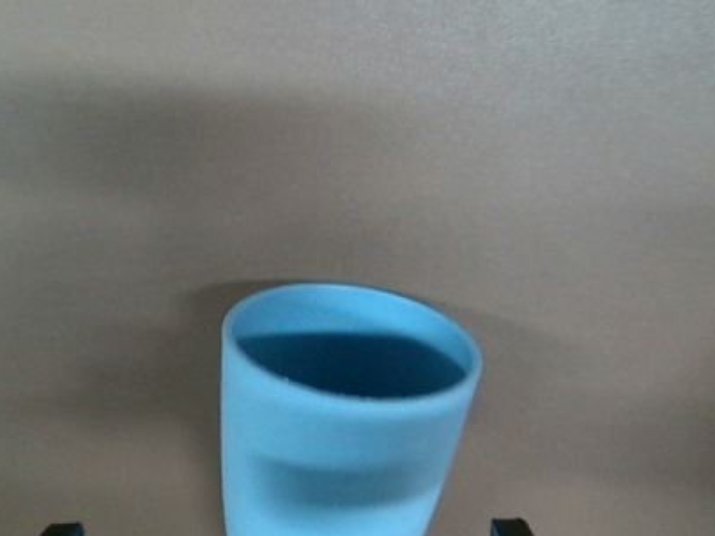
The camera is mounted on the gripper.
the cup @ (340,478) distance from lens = 7.6 in.
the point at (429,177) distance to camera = 9.2 in.
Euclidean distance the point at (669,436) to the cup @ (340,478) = 5.4 in.
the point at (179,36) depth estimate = 8.7 in.
